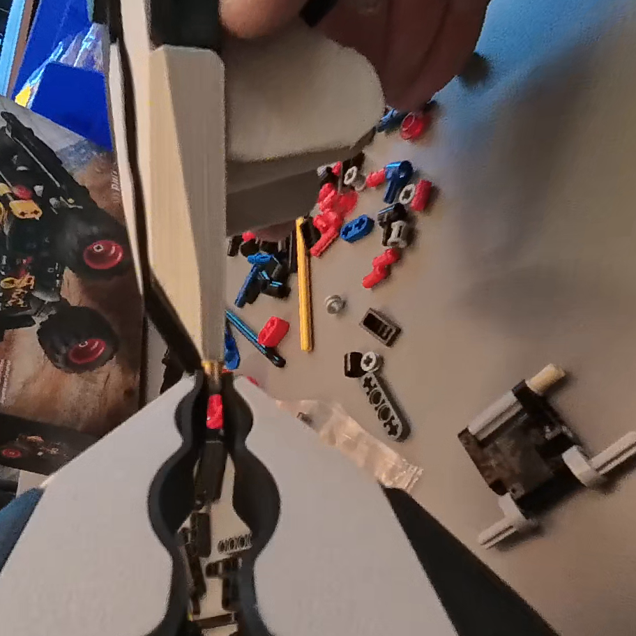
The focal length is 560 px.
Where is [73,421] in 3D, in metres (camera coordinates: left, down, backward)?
(0.156, 0.066, -0.330)

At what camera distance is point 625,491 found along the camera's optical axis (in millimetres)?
145

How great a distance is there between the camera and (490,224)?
0.207 meters

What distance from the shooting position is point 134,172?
0.157 metres

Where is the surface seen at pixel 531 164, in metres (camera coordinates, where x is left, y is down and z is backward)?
(-0.062, -0.043, -0.204)

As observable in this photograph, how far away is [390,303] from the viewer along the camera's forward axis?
9.01 inches

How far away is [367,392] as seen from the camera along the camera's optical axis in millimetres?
216

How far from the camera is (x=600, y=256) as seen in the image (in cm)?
17.5

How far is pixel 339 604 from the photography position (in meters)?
0.069

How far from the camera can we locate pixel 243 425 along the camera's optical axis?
0.111 meters

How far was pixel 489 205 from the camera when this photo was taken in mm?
211

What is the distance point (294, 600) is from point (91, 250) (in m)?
0.393

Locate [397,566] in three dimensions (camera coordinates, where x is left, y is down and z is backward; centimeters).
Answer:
(-1.1, 3.6, -7.7)
